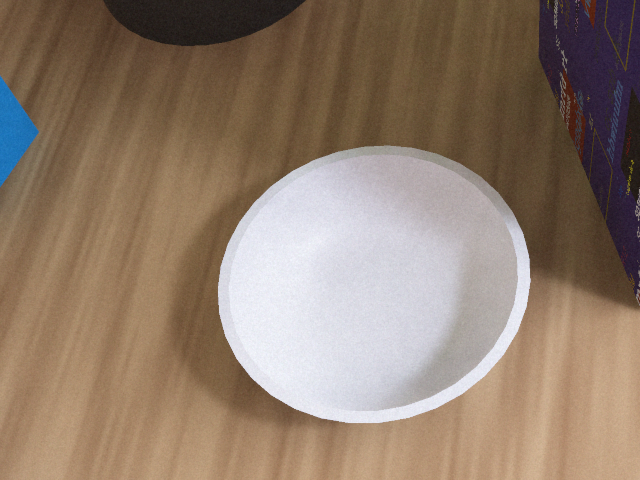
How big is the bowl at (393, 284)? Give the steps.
Physical size ≈ 7.9 cm
Edges: (218, 284), (529, 284)
Size in the image = 529 - 218 = 311 px
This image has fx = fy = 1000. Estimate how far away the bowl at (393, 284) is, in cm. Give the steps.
Distance from the camera = focal length · physical size / size in the image = 1000 · 7.9 / 311 = 25.4 cm
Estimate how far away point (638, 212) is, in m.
0.238
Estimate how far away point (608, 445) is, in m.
0.244
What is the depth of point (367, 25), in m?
0.327
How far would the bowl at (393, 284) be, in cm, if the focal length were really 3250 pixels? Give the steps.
Distance from the camera = focal length · physical size / size in the image = 3250 · 7.9 / 311 = 82.6 cm
